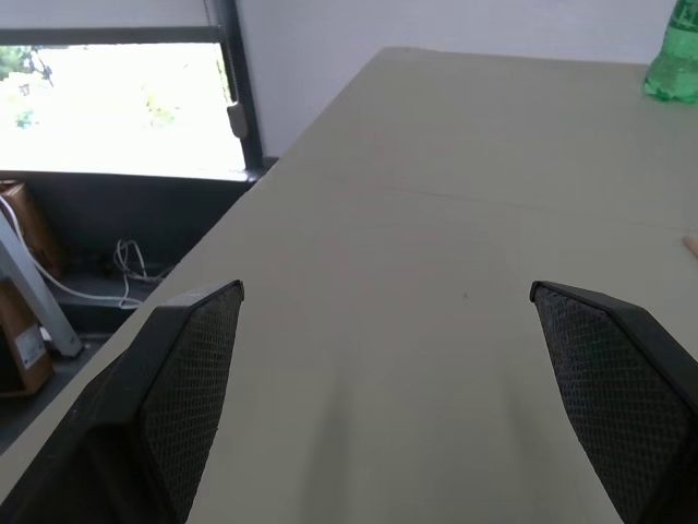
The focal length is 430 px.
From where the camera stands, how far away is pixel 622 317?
0.246ft

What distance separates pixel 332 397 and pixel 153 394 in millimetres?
125

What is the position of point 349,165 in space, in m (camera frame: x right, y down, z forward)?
(0.000, -0.081, 0.356)

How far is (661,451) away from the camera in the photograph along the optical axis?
6.2 cm

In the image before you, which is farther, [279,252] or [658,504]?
[279,252]

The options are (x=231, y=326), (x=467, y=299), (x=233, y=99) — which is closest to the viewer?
(x=231, y=326)

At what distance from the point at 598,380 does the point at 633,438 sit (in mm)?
12

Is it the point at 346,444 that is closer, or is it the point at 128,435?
the point at 128,435

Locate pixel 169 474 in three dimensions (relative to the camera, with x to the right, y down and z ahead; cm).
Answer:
(-2.7, 3.2, 6.4)

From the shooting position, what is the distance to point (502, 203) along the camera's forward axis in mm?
301

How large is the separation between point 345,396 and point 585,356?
114 mm

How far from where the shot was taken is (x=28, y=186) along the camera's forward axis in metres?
1.041

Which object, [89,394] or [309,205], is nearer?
[89,394]

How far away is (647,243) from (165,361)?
287mm

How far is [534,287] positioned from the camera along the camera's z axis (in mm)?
105

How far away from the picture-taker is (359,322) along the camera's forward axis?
0.213m

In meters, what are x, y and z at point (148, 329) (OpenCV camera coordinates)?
(-0.034, 0.011, 0.072)

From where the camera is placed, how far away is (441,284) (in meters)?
0.235

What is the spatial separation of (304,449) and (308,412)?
0.63 inches

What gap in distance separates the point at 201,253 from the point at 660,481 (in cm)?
25.0

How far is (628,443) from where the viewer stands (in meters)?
0.069

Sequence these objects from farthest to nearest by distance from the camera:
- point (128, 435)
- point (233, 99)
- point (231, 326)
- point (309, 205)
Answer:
1. point (233, 99)
2. point (309, 205)
3. point (231, 326)
4. point (128, 435)

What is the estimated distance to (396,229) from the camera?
281mm
